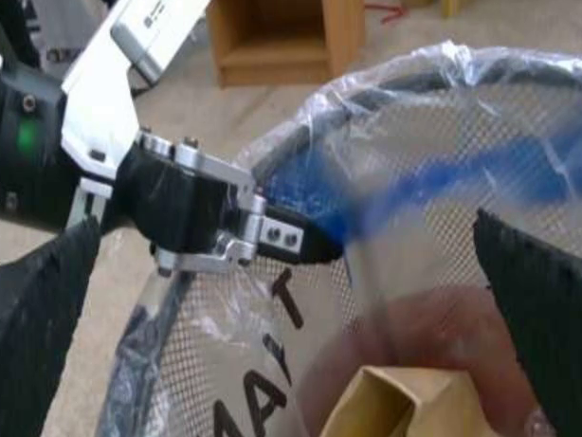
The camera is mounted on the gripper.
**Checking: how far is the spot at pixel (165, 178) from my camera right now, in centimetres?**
Roughly 20.3 cm from the viewpoint.

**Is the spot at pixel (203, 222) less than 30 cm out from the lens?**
Yes

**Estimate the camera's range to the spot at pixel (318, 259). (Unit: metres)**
Close to 0.267 m.

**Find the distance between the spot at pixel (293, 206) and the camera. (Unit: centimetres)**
Depth: 26.3 cm.

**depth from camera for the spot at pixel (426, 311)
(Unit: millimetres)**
It's about 292 mm away.

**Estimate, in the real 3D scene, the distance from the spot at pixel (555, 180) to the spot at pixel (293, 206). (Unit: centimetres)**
12.9 cm

